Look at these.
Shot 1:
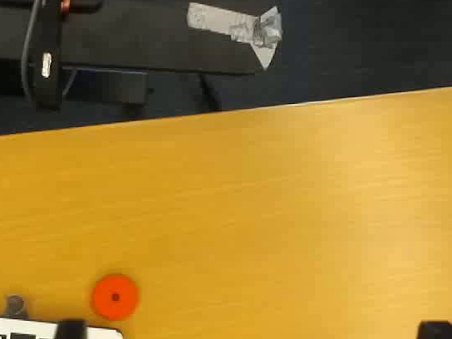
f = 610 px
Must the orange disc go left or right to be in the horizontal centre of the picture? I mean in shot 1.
right
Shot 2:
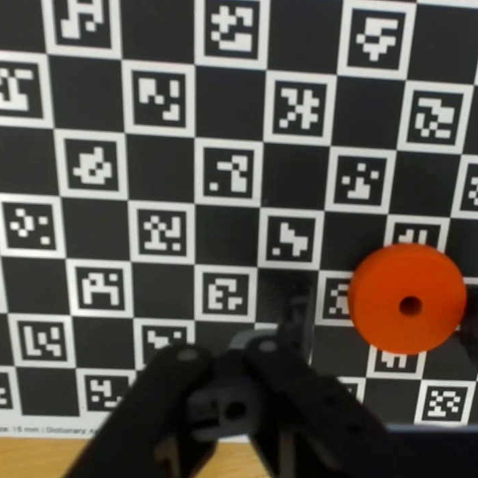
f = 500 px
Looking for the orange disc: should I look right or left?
right
